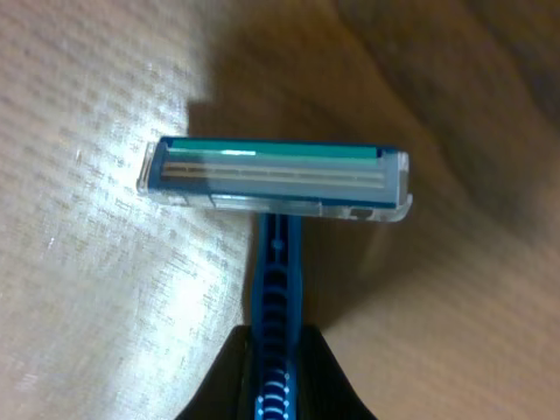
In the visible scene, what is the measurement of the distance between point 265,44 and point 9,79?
0.165ft

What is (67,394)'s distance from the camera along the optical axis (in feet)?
0.38

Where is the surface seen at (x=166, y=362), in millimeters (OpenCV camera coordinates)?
(-33, 44, 108)

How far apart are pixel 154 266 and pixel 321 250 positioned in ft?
0.13

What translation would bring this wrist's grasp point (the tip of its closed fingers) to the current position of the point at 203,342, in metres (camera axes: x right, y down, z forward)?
(-0.017, 0.003, 0.009)

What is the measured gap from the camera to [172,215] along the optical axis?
0.279 ft

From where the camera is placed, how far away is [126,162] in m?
0.08

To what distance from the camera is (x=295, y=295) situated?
84mm

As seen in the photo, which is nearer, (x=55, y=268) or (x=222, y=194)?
(x=222, y=194)

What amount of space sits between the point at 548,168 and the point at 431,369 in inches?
2.44

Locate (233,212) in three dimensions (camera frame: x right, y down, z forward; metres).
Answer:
(-0.010, 0.001, 0.085)

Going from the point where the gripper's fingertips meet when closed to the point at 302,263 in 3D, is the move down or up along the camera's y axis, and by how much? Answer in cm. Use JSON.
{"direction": "up", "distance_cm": 2.1}

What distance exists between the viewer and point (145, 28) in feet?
0.22

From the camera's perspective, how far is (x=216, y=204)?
0.07 meters

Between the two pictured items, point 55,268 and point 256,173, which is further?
point 55,268

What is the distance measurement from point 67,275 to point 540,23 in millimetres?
114

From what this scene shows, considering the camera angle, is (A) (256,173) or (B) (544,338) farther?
(B) (544,338)

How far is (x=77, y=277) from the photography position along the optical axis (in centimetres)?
9.4

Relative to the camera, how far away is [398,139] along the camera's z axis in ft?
0.25

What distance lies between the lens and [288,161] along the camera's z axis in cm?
6.6

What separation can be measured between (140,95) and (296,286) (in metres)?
0.05

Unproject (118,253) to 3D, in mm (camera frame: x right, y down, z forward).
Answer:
(-39, 11, 90)

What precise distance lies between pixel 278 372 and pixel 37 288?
0.07 meters

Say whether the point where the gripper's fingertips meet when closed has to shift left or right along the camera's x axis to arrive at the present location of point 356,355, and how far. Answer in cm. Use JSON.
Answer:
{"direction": "right", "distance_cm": 2.5}

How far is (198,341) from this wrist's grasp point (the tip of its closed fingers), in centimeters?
2.0
